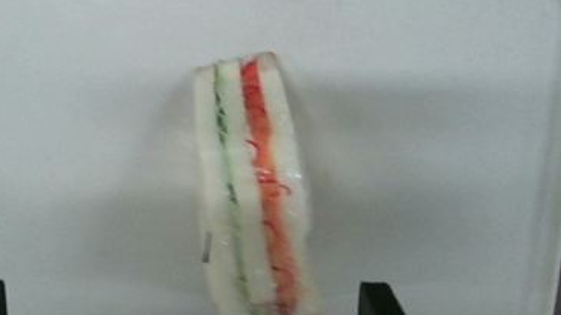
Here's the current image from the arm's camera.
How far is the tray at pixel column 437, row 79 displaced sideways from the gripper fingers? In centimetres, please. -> Close to 13.4 cm right.
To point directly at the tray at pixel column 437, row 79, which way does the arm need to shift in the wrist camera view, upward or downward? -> It's up.
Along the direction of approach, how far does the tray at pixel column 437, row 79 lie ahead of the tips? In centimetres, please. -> That'd be 19.5 cm.
